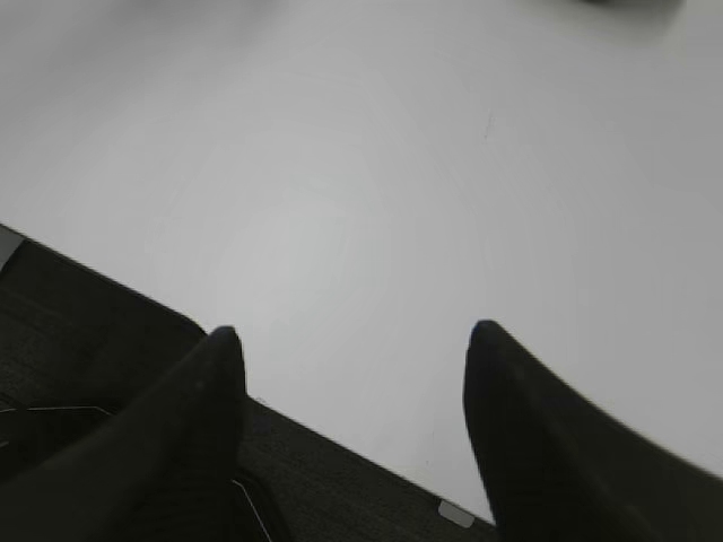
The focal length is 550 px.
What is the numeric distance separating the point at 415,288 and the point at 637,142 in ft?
0.62

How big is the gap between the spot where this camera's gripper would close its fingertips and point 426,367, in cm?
20.5

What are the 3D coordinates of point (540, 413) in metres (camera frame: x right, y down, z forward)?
(0.026, 0.024, 0.083)

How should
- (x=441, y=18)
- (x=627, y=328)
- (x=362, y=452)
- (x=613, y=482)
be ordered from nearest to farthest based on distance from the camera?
(x=613, y=482)
(x=362, y=452)
(x=627, y=328)
(x=441, y=18)

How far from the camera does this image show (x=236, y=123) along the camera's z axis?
37.6 centimetres

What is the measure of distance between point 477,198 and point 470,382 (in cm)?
25.6

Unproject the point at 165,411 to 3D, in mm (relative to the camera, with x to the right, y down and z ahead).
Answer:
(-30, 24, 84)

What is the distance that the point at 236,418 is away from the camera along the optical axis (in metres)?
0.11

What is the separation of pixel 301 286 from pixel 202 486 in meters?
0.24

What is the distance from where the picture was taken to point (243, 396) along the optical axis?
0.12 metres

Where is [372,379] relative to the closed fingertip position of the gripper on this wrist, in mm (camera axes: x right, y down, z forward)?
(6, 48, 193)

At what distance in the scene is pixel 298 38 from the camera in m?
0.41

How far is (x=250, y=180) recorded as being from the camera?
1.182 ft

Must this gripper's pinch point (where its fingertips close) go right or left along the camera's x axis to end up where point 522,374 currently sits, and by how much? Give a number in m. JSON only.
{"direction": "right", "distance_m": 0.028}

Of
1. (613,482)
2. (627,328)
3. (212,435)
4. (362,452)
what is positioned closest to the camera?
(613,482)

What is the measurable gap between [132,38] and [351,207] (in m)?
0.21

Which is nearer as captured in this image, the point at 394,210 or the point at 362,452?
the point at 362,452

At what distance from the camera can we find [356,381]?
0.31 meters

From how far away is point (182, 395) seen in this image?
0.290 feet

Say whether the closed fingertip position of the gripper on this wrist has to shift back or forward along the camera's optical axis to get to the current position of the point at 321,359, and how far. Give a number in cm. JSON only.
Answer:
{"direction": "forward", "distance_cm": 19.7}

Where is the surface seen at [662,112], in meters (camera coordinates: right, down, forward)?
(0.209, -0.097, 0.391)

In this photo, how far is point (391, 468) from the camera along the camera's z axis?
0.30m

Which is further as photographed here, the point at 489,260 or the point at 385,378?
the point at 489,260

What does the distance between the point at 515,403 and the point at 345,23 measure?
1.238ft

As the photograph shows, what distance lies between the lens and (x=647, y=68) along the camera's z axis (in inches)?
15.97

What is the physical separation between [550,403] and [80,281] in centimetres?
106.9

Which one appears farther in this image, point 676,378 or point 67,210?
point 67,210
